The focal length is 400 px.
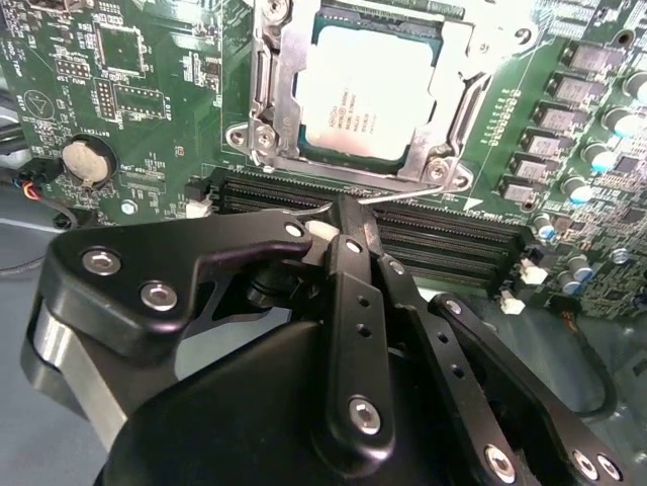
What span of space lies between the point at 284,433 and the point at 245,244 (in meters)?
0.046

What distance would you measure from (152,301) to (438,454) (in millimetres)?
57

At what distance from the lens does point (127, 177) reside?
187 mm

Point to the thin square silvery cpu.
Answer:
(370, 96)

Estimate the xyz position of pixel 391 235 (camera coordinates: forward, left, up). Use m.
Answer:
(0.190, -0.033, 0.003)

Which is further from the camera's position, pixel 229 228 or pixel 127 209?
pixel 127 209

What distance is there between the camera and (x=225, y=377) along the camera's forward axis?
2.63 inches

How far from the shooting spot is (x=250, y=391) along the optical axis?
66 mm

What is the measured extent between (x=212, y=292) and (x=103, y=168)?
119mm

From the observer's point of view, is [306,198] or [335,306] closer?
[335,306]

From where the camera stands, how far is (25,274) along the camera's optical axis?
179mm

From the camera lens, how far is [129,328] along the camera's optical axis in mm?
64

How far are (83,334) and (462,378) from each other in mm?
73

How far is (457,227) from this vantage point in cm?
18.3

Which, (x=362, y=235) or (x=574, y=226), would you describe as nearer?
(x=362, y=235)

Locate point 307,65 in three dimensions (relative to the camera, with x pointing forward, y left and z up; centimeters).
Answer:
(14.0, 0.5, 6.2)

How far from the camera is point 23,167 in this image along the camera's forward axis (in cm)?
17.7

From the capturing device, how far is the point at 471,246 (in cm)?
18.8
